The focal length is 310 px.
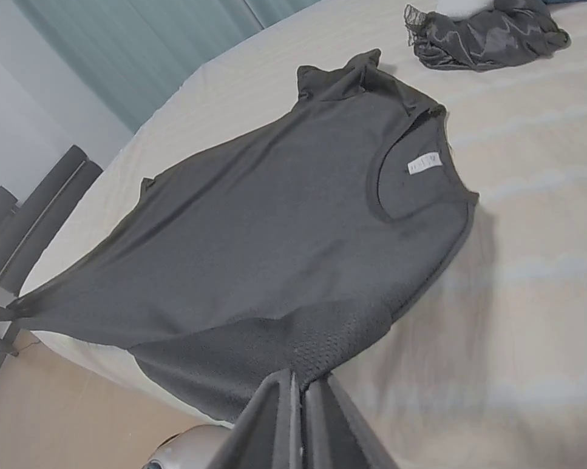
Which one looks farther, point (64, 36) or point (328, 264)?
point (64, 36)

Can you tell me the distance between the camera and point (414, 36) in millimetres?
404

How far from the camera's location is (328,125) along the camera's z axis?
41.9 centimetres

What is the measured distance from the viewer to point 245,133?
561 millimetres

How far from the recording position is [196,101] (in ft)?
3.22

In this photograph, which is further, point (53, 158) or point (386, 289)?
point (53, 158)

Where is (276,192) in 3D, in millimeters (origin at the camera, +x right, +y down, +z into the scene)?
(-20, -51, 377)

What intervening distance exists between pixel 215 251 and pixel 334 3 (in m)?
1.06

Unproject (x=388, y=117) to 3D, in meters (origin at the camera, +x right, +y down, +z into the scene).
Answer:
(0.117, -0.142, 0.361)

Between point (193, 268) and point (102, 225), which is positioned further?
point (102, 225)

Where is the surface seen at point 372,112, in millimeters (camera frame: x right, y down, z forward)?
(103, -157, 385)

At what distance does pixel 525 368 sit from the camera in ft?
0.49

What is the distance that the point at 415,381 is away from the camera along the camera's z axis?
0.19m

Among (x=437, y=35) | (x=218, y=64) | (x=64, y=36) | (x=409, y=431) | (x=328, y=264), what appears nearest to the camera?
(x=409, y=431)

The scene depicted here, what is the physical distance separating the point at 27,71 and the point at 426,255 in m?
2.92

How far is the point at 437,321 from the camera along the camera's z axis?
0.647ft

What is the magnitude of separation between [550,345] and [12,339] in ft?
9.58

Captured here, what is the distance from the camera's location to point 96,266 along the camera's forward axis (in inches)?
20.47

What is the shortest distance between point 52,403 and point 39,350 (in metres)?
0.56

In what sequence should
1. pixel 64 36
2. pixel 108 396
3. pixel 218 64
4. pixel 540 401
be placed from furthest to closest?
1. pixel 64 36
2. pixel 218 64
3. pixel 108 396
4. pixel 540 401

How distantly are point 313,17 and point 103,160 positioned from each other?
2184mm

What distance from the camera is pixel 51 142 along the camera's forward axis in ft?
6.73

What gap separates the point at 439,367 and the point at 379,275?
76 mm
